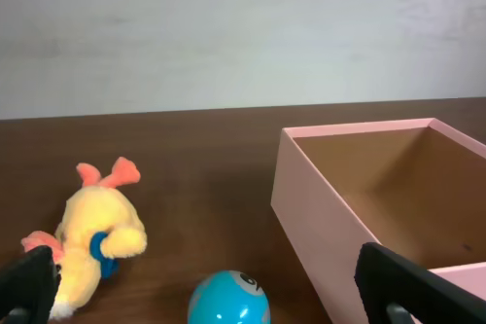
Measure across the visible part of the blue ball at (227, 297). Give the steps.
Actual span: about 5.1 cm
Edge pixels: (191, 297), (265, 297)
Apparent span = 265 - 191 = 74 px
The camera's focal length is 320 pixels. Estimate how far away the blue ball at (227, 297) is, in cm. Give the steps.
Distance = focal length * actual span / apparent span = 320 * 5.1 / 74 = 22.1 cm
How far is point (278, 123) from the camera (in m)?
0.58
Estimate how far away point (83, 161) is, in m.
0.46
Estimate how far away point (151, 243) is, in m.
0.33
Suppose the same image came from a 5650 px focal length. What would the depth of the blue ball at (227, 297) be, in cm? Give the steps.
Distance = focal length * actual span / apparent span = 5650 * 5.1 / 74 = 389.4 cm
